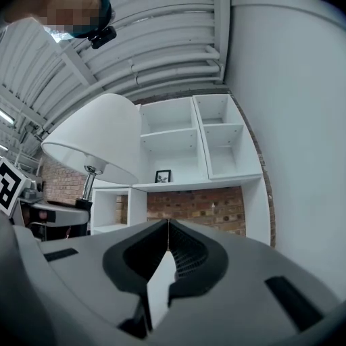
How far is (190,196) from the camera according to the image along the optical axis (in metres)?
0.753

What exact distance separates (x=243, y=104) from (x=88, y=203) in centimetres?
141.8

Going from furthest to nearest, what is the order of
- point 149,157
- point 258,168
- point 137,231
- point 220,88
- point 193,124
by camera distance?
1. point 220,88
2. point 149,157
3. point 193,124
4. point 258,168
5. point 137,231

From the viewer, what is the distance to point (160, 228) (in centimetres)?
9.3

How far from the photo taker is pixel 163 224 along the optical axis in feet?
0.318

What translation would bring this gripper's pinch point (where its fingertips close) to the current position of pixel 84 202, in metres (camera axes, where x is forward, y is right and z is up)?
(0.053, -0.164, -0.007)

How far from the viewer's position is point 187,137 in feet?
2.096

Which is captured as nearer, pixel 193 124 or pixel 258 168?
pixel 258 168

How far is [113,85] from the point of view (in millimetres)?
1022

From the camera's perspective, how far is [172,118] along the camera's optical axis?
2.786ft

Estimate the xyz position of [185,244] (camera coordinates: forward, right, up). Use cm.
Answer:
(7.8, 1.1, -6.2)

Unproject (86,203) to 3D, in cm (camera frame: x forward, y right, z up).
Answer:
(16.1, -17.2, -6.2)

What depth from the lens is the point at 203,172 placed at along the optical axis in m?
0.506

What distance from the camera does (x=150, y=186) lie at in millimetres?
522

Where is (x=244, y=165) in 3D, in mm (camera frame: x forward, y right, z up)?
(564, 448, 43)

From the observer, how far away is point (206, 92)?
107.8cm

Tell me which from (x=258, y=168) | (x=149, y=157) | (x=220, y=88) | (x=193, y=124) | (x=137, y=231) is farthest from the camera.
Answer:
(x=220, y=88)

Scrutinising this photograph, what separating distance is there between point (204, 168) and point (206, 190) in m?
0.307

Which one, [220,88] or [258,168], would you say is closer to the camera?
[258,168]

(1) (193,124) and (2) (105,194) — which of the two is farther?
(1) (193,124)

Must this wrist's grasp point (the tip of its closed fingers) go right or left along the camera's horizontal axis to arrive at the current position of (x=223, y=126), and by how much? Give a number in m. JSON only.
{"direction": "right", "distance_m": 0.306}

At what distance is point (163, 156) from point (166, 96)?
3.025ft

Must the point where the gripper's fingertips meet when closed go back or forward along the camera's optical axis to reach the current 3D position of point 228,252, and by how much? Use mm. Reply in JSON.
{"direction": "back", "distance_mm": 58}

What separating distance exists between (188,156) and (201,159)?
0.229m

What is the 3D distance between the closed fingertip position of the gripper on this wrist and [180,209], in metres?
0.671

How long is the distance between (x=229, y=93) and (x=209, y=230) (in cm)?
159.3

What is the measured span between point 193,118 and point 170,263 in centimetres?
101.3
